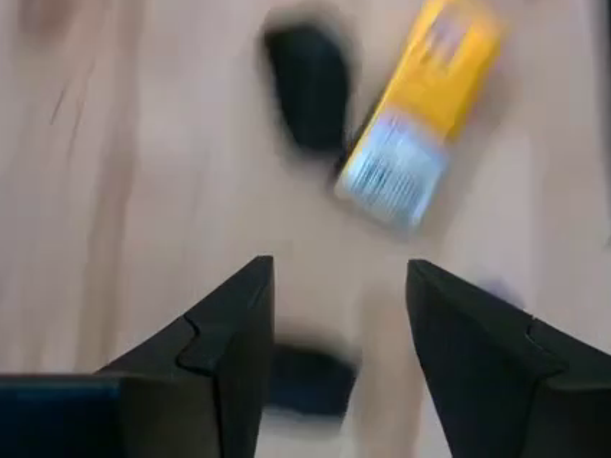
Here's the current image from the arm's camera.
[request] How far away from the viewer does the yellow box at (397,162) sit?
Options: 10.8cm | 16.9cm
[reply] 16.9cm
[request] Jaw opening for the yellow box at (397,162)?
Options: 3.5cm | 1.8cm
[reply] 3.5cm
